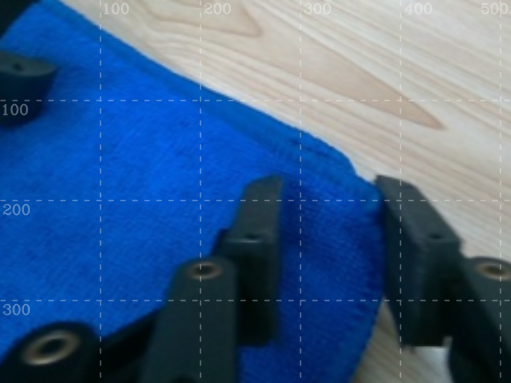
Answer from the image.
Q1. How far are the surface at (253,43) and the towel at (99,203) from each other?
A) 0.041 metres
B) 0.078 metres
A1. B

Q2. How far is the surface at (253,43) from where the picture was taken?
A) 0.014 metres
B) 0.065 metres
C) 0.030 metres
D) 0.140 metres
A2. D

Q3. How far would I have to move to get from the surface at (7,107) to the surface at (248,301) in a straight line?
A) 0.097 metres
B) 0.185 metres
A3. A

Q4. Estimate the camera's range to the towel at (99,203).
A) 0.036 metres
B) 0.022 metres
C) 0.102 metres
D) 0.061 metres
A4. C

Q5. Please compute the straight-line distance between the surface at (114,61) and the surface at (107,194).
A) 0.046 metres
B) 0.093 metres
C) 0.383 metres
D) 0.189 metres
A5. A

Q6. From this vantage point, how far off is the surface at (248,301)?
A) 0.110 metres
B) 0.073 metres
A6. B

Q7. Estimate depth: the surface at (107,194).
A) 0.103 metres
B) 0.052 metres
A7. A

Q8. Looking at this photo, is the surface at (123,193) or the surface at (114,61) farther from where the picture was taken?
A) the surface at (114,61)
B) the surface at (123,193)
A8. A

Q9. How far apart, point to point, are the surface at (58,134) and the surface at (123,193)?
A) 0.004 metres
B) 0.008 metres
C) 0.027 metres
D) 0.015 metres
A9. C

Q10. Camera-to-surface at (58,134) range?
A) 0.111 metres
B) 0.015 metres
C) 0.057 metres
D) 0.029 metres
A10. A

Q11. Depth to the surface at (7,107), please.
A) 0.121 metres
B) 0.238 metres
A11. A

